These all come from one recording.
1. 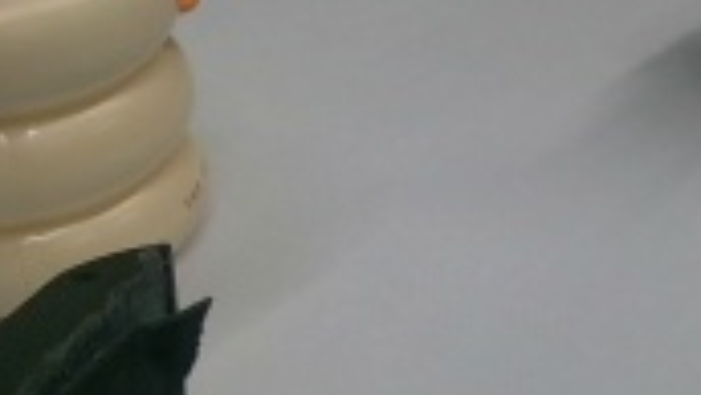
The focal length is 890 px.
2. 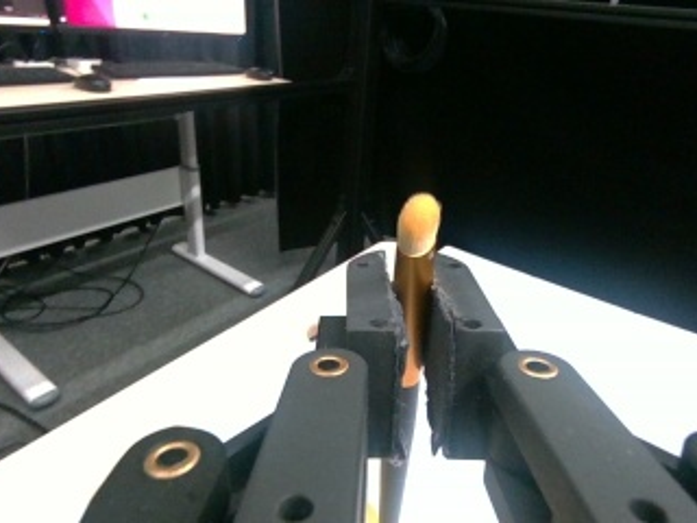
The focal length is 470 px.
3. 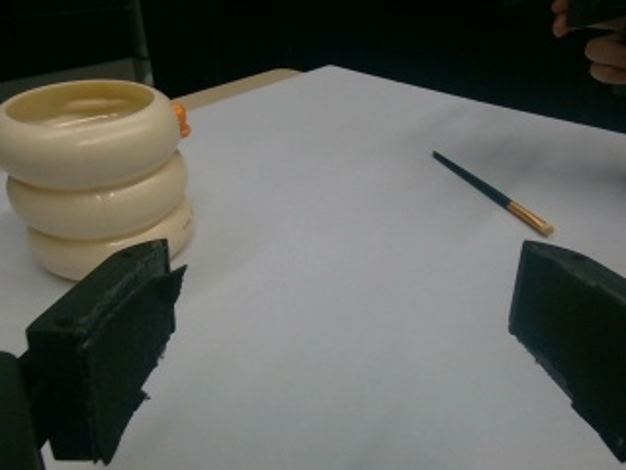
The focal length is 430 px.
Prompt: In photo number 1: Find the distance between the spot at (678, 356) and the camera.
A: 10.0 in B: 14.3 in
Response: A

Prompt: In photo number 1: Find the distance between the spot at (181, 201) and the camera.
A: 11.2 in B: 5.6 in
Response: A

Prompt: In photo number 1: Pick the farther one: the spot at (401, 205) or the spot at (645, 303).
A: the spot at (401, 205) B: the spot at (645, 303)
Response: A

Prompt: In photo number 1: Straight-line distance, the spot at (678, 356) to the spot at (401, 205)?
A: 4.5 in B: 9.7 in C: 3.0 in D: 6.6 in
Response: A

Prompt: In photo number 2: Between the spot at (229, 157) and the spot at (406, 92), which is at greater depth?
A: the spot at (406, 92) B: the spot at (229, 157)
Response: B

